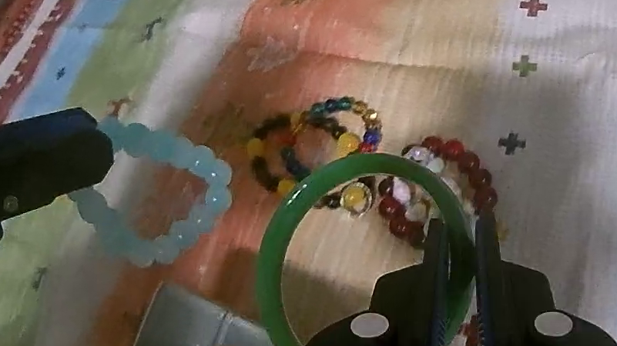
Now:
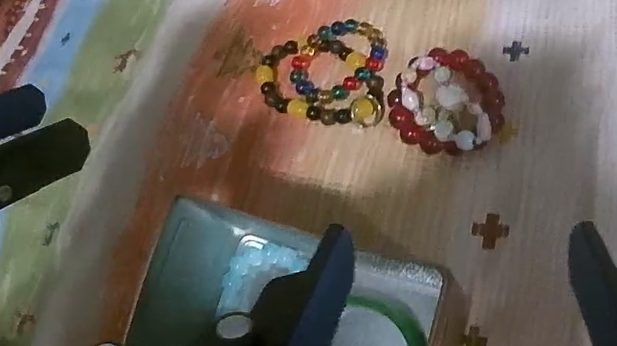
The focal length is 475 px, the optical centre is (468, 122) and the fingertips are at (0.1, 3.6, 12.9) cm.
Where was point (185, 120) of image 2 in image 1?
[172, 190]
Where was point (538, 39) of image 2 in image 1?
[535, 133]
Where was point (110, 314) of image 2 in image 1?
out of view
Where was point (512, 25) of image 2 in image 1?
[510, 116]
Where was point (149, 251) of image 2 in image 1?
[134, 318]
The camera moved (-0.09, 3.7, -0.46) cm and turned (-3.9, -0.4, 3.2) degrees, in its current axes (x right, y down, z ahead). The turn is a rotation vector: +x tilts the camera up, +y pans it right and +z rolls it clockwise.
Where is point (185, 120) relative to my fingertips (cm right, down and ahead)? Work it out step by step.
Same point in image 1: (172, 190)
Lens distortion: too large to triangulate
Depth ~ 28.2 cm
Right of the camera ~ -19.3 cm
Down from the camera ~ -0.1 cm
Offset = (right, down, depth) - fingertips = (-19.3, -0.1, 28.2) - (0.1, 3.6, 12.9) = (-19.4, -3.7, 15.3) cm
Between the fingers? no
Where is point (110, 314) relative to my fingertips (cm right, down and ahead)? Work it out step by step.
Same point in image 1: out of view, so can't triangulate
Depth ~ 21.8 cm
Right of the camera ~ -22.7 cm
Down from the camera ~ 12.2 cm
Offset = (right, down, depth) - fingertips = (-22.7, 12.2, 21.8) - (0.1, 3.6, 12.9) = (-22.8, 8.6, 8.9) cm
Between the fingers? no
